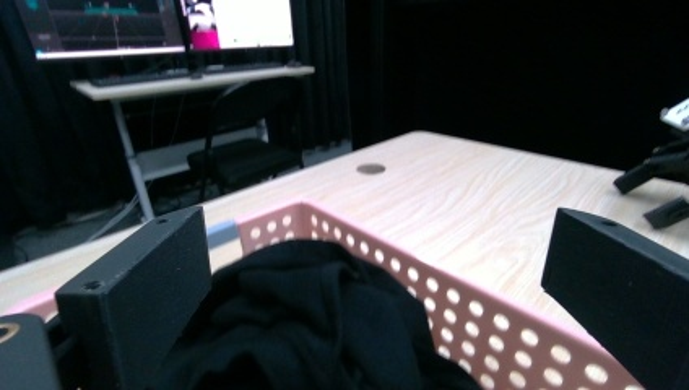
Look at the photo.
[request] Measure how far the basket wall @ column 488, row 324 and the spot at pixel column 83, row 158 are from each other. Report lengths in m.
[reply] They're about 2.26m apart.
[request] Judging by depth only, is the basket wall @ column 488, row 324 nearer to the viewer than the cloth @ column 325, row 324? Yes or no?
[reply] No
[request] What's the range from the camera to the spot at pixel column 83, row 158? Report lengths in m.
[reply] Maybe 1.88m.
